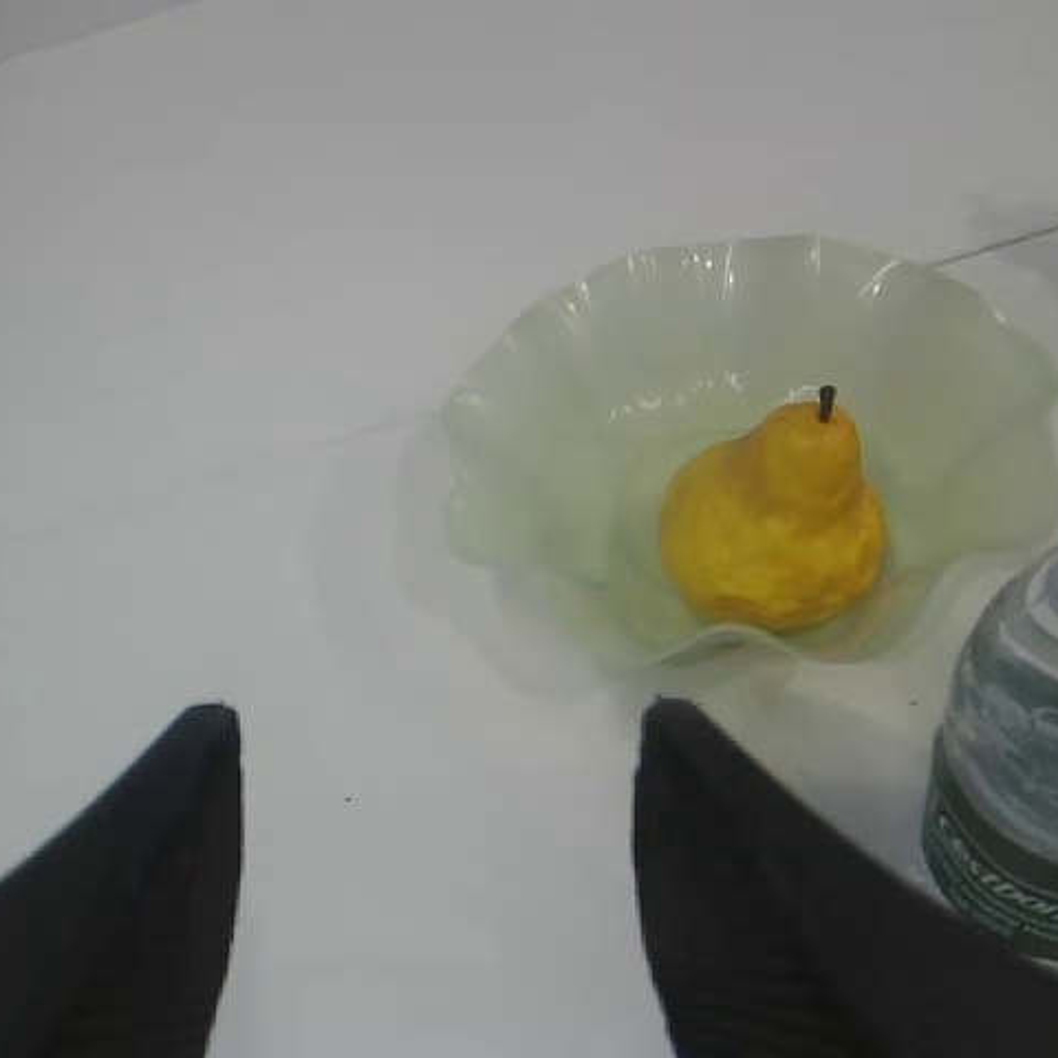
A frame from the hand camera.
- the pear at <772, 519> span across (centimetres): 7.1
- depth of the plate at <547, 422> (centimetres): 45.7
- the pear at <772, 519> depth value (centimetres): 34.9
